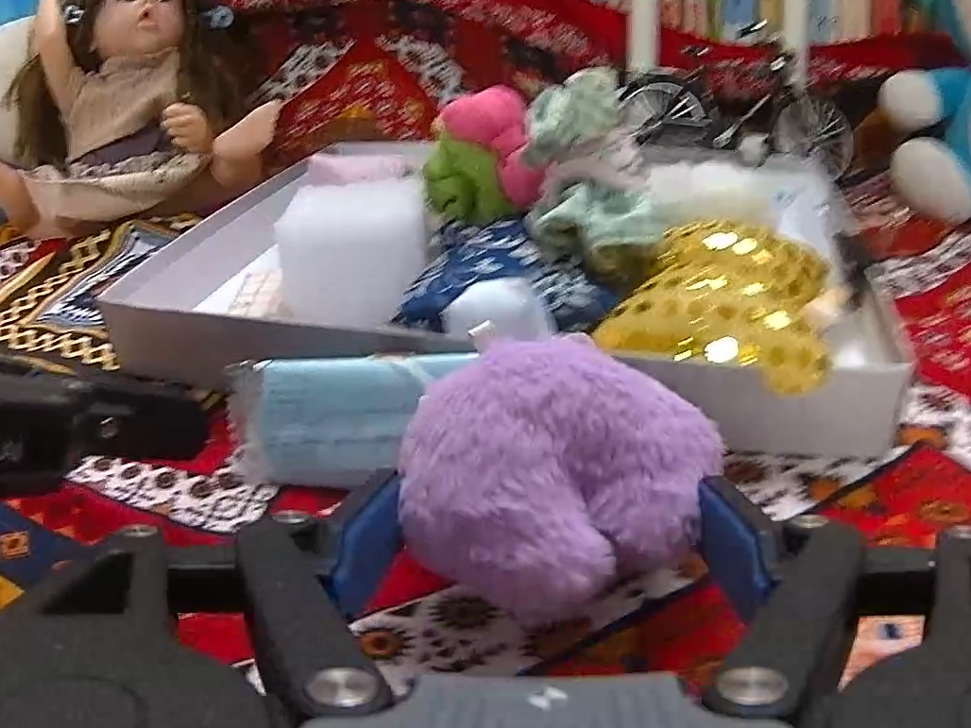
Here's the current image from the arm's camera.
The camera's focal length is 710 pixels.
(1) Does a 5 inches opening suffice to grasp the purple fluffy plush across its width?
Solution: Yes
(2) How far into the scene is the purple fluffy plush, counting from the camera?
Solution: 5.3 inches
